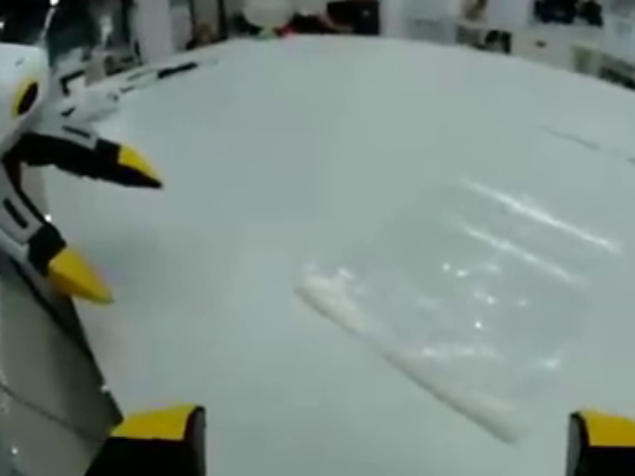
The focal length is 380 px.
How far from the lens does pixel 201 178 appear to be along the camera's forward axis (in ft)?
1.350

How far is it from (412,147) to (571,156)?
0.205 metres

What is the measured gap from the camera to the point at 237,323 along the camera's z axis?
0.237m

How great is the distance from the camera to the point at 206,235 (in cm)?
32.0

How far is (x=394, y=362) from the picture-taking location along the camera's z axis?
0.661 ft

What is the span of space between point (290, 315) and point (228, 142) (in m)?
0.322

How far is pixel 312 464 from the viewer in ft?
0.521

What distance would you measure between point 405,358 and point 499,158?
0.291 metres

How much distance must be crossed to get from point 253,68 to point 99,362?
86.4cm

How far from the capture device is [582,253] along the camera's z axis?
0.247 m

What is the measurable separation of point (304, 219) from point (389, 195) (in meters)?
0.082

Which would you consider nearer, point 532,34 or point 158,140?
point 158,140

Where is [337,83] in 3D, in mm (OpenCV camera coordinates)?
(31, -301, 697)

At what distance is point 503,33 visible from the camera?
6.123ft

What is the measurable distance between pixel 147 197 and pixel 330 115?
286 mm

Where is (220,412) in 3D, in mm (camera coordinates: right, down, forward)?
(-55, 93, 186)

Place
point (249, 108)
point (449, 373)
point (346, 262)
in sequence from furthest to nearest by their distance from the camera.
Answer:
1. point (249, 108)
2. point (346, 262)
3. point (449, 373)

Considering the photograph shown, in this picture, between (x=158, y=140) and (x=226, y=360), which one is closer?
(x=226, y=360)

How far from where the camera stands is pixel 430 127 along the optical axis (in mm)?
472

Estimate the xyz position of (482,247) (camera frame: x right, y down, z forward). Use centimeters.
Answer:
(12.4, 0.8, 26.9)

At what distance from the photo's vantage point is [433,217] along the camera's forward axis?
307mm

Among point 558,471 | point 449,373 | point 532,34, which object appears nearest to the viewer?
point 558,471

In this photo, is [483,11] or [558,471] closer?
[558,471]
